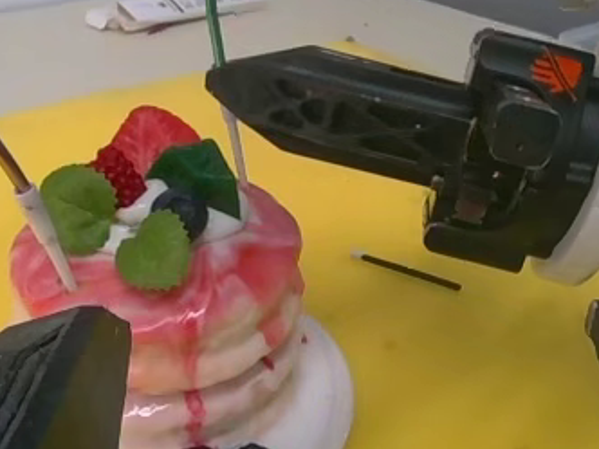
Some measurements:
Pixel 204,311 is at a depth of 0.178 m.
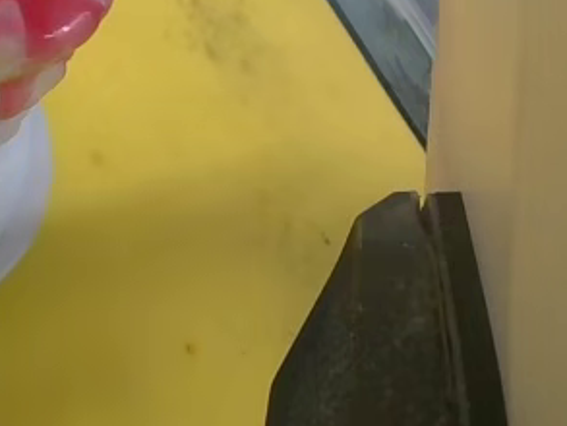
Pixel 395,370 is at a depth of 0.061 m.
